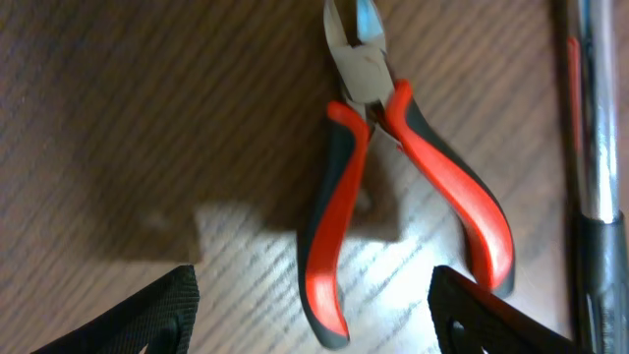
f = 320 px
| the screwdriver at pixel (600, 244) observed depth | 0.106 m |
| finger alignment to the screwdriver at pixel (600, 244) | Right: 0.097 m, up: 0.006 m |
